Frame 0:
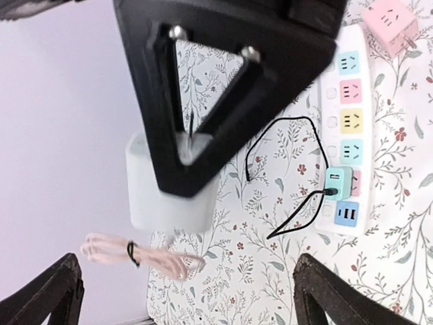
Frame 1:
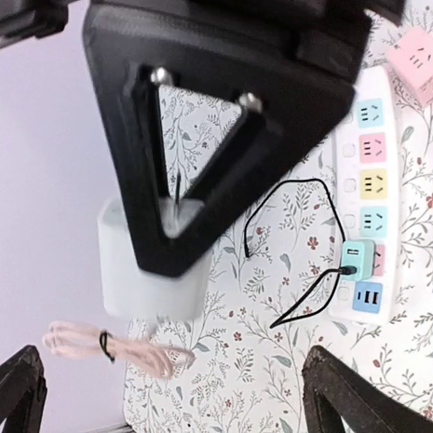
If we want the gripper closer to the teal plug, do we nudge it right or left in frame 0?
right

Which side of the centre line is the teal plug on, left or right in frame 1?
right

